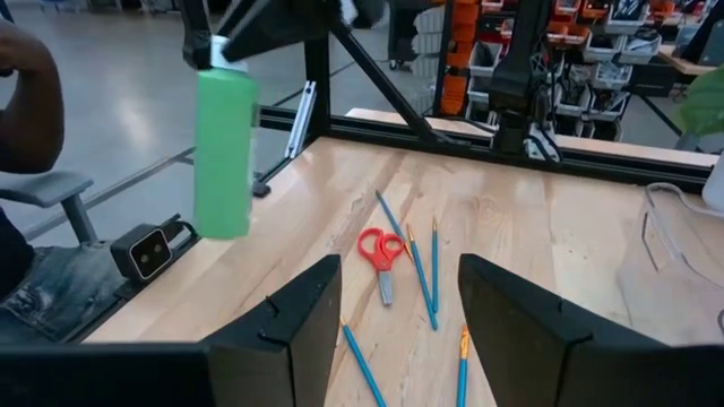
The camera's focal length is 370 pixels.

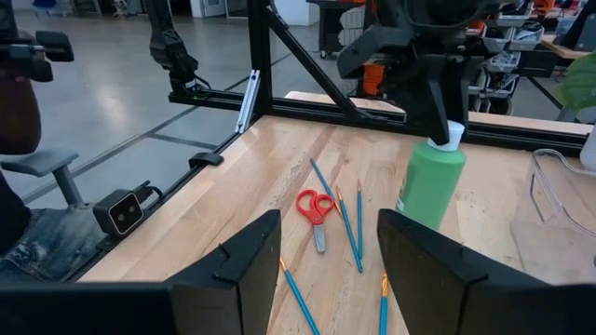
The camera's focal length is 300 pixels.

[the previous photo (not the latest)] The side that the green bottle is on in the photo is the left.
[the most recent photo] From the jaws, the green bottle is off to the right as seen in the photo.
